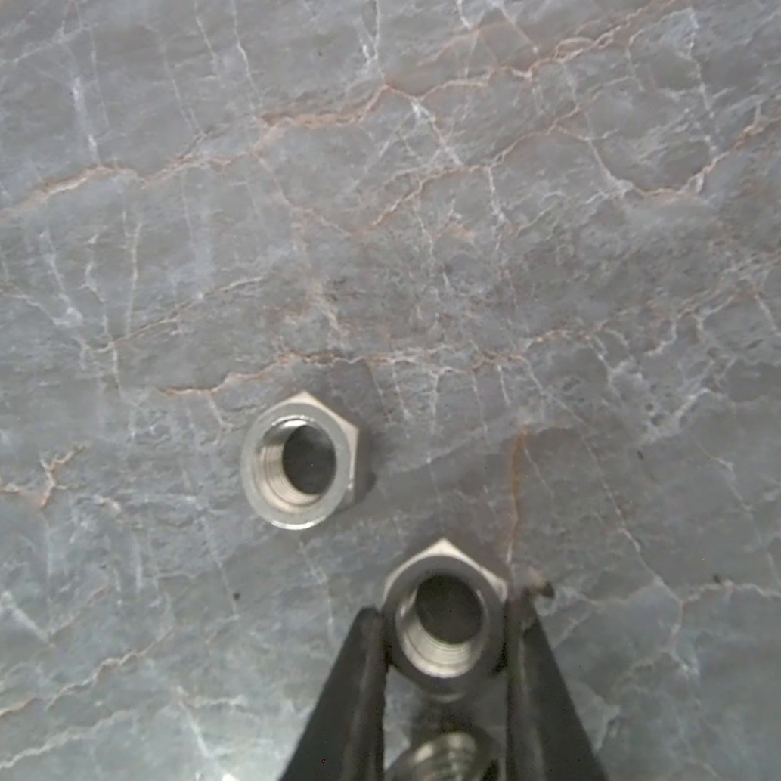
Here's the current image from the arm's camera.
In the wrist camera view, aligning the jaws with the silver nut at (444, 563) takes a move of 0.001 m to the right and 0.008 m up.
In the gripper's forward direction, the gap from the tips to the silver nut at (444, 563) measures 0.010 m.
